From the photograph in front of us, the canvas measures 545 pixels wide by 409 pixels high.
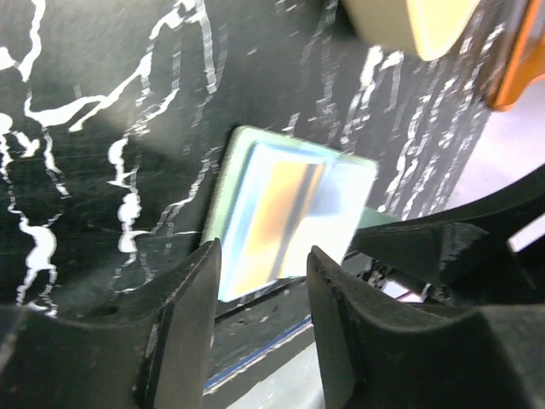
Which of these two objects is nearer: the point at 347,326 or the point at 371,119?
the point at 347,326

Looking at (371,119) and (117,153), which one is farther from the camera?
(371,119)

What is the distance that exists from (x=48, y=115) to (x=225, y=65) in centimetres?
7.1

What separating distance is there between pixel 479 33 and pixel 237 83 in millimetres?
359

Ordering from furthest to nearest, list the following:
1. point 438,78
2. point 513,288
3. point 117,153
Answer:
1. point 438,78
2. point 513,288
3. point 117,153

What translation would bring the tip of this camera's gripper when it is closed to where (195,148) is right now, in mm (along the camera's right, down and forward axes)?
(-30, -45, 0)

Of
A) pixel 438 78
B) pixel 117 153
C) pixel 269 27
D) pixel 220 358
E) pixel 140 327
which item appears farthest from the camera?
pixel 438 78

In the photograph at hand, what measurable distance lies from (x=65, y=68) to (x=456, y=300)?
242mm

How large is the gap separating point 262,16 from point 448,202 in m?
0.672

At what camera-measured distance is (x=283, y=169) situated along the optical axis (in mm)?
185

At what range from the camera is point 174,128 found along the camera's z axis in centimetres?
13.7

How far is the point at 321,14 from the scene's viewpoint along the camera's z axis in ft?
0.559

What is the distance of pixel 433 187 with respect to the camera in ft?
1.741

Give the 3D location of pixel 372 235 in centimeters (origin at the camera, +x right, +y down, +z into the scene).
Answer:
(6.8, 1.8, 21.4)

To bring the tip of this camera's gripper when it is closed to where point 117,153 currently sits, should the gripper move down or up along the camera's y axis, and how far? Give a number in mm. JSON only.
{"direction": "up", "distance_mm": 39}

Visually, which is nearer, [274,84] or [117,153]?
[117,153]

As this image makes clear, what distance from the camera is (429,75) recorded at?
314mm

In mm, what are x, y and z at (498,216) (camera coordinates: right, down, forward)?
(132, 6, 188)

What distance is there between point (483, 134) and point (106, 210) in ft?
2.466

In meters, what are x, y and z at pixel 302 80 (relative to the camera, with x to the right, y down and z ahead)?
(0.020, -0.069, 0.183)

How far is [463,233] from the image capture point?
7.83 inches

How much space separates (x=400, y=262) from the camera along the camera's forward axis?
0.221 meters

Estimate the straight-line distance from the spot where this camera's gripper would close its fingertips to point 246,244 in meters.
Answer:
0.043

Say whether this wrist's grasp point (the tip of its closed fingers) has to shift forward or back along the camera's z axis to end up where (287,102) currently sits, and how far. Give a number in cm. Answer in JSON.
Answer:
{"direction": "forward", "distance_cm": 3.2}

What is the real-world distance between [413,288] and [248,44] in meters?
0.455

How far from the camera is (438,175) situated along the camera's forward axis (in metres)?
0.524

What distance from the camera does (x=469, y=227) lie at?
0.642 ft
